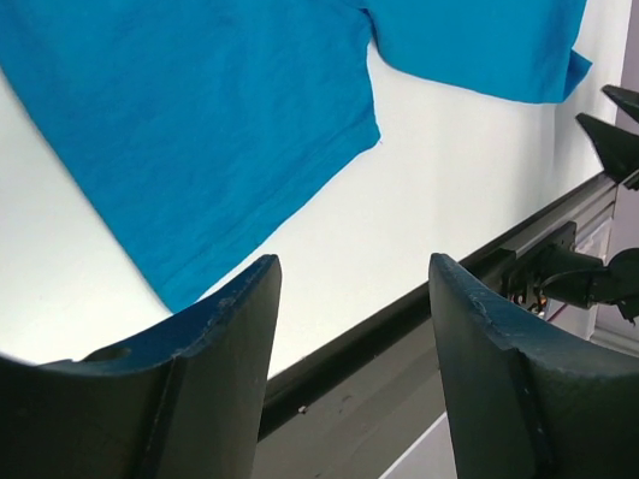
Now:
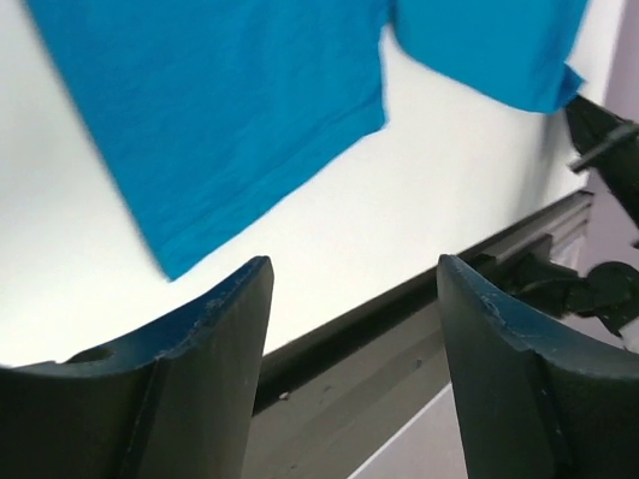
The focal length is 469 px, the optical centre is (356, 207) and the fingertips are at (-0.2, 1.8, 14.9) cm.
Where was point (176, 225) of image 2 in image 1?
[175, 264]
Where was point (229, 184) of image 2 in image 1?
[223, 220]
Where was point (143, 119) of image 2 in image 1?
[132, 171]
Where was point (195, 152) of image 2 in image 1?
[186, 194]
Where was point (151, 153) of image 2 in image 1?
[143, 201]
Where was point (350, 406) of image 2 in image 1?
[372, 412]
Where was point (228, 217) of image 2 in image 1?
[226, 250]
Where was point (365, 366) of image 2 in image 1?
[384, 372]
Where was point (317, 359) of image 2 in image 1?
[333, 371]
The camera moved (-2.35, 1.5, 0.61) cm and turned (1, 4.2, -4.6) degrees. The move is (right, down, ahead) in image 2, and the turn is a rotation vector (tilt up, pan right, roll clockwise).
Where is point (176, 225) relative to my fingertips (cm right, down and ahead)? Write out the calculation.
Match in image 1: (175, 264)
Lens distortion: small
Corrected for the turn = (175, 264) rotated by (-1, -4.2, 4.6) degrees = (129, 258)
Shift in x = 129 - 176 = -47 px
Pixels from centre = 129 - 356 = -227 px
Depth = (focal length × move right - pixels from centre × move ahead) / shift = (469 × (-2.35) - (-227) × 0.61) / (-47) = (-1102.15 - (-138.47)) / (-47) = -963.68 / (-47) = 20.5 cm
Right of the camera = (x - centre x) × depth / focal length = (176 - 356) × 20.5 / 469 = -7.9 cm
Down from the camera = (y - centre y) × depth / focal length = (225 - 207) × 20.5 / 469 = 0.8 cm
Offset = (right, down, depth) - fingertips = (-7.9, 0.8, 20.5) - (-0.2, 1.8, 14.9) = (-7.7, -1.0, 5.6) cm
Between the fingers? no
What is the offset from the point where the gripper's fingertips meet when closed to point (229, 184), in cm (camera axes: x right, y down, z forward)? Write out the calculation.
Match in image 1: (223, 220)
Lens distortion: small
Corrected for the turn = (223, 220) rotated by (-1, -4.2, 4.6) degrees = (184, 216)
Shift in x = 184 - 229 = -45 px
Pixels from centre = 184 - 356 = -172 px
Depth = (focal length × move right - pixels from centre × move ahead) / shift = (469 × (-2.35) - (-172) × 0.61) / (-45) = (-1102.15 - (-104.92)) / (-45) = -997.23 / (-45) = 22.2 cm
Right of the camera = (x - centre x) × depth / focal length = (229 - 356) × 22.2 / 469 = -6.0 cm
Down from the camera = (y - centre y) × depth / focal length = (184 - 207) × 22.2 / 469 = -1.1 cm
Offset = (right, down, depth) - fingertips = (-6.0, -1.1, 22.2) - (-0.2, 1.8, 14.9) = (-5.8, -2.9, 7.3) cm
Between the fingers? no
